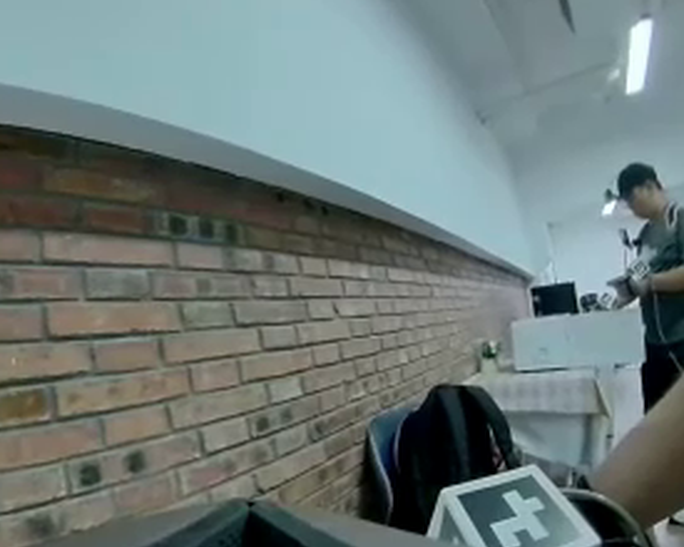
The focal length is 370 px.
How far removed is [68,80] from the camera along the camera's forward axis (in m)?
0.383

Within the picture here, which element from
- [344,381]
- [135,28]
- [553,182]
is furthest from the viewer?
[553,182]

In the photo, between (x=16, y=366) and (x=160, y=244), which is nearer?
(x=16, y=366)

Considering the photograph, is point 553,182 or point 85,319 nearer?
point 85,319

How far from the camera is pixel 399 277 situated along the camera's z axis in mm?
1434

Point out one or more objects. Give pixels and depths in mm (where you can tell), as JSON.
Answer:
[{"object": "brick wall", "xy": [58, 341], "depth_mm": 420}, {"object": "person", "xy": [667, 277]}]

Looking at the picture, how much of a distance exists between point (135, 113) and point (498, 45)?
343.7cm

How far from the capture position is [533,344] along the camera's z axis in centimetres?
190.7

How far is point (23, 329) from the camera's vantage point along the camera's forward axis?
0.381 meters

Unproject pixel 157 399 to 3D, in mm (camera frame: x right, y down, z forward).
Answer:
(-291, 202, 530)

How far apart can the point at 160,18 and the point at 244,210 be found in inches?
16.36

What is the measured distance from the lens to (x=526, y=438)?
166.5 centimetres

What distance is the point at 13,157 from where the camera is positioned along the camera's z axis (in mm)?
416

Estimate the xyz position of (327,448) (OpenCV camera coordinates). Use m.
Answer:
(-0.023, 0.425, 0.861)

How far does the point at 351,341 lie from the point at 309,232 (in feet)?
1.067

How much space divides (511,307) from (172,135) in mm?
3444

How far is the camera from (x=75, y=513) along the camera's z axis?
368 mm

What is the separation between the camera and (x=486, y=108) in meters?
3.596
